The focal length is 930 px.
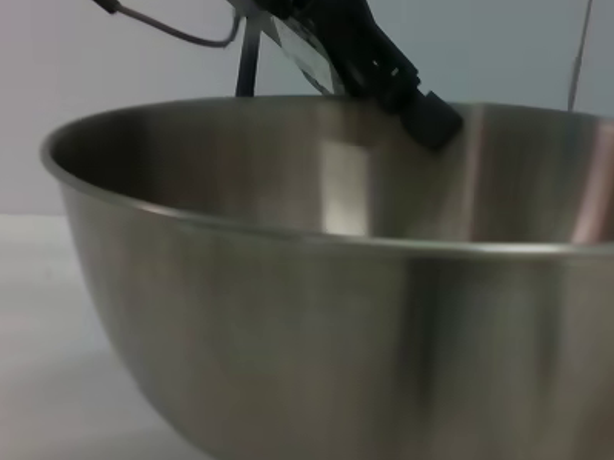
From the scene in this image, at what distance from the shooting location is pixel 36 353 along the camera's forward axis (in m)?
0.464

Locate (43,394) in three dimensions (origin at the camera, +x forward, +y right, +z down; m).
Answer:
(0.409, -0.111, 0.070)

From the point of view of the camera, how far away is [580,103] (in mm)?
661

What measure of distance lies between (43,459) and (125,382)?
0.311ft

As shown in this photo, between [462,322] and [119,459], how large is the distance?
0.208 m

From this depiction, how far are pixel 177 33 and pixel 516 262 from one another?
76.6cm

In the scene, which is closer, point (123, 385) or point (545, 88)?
point (123, 385)

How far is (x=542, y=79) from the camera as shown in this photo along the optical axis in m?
0.687

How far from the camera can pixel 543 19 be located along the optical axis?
26.94 inches

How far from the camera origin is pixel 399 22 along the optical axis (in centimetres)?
80.5

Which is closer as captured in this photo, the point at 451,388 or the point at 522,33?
the point at 451,388

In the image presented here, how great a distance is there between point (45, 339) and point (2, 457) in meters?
0.148

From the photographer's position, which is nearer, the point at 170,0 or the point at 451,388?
the point at 451,388

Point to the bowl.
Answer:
(417, 336)

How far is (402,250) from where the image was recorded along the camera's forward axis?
180mm

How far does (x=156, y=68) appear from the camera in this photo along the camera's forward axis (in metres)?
0.899

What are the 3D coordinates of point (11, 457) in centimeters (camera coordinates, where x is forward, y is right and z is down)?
(34.4, -10.4, 8.1)

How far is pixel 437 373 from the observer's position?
192mm
